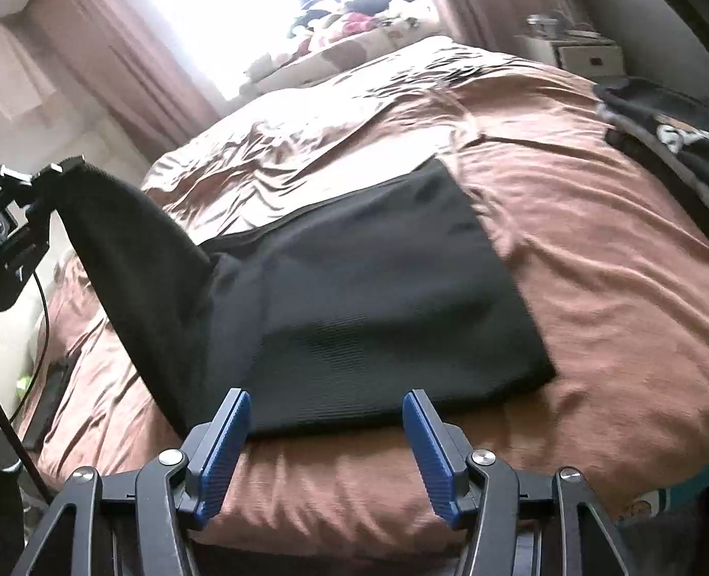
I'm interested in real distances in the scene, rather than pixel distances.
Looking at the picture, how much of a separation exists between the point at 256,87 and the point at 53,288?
1.304m

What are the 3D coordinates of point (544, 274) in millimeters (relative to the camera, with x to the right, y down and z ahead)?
(154, -13, 238)

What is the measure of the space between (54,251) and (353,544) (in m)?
1.561

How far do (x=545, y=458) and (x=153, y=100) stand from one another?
1.973 meters

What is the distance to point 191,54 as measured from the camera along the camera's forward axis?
53.81 inches

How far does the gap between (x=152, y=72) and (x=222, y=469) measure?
1934mm

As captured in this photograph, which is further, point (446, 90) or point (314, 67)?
point (314, 67)

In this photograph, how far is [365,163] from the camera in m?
0.480

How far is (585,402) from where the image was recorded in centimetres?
16.1

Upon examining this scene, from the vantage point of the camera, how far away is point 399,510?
0.158m

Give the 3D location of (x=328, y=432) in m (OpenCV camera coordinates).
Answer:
(-0.017, 0.100, 0.214)

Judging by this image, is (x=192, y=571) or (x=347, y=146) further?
(x=347, y=146)

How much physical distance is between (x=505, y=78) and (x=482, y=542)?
0.637 m

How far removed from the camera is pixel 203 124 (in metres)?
1.485

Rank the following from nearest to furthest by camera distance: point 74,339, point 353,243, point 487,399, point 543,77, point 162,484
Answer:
point 162,484 → point 487,399 → point 353,243 → point 543,77 → point 74,339

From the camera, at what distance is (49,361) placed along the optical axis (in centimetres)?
60.2

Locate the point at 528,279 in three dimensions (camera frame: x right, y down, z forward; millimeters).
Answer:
(139, -9, 240)

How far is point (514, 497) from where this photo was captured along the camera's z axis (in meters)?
0.062

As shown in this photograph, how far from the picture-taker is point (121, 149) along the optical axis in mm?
1460

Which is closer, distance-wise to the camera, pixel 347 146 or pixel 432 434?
pixel 432 434

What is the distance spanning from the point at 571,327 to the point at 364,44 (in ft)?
5.269

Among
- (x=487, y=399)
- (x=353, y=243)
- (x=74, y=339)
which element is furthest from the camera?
(x=74, y=339)

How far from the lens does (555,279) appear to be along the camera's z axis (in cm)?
23.1
